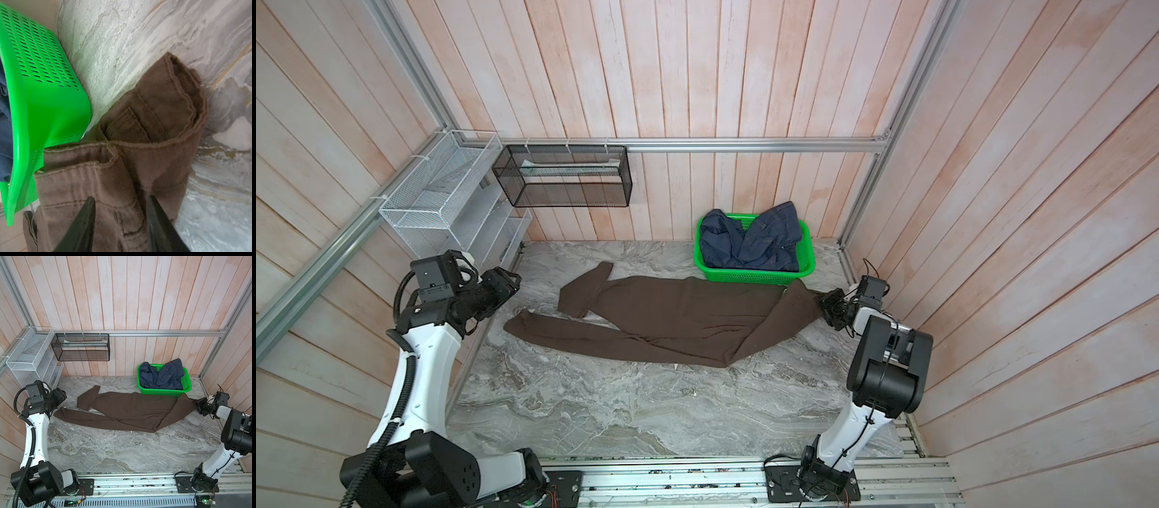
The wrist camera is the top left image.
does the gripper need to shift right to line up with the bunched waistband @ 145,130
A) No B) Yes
B
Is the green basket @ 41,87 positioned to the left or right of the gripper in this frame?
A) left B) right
A
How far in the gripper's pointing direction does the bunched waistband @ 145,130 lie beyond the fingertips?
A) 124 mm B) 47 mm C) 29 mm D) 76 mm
B
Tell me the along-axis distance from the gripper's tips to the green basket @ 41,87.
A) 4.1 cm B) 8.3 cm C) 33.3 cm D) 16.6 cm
B
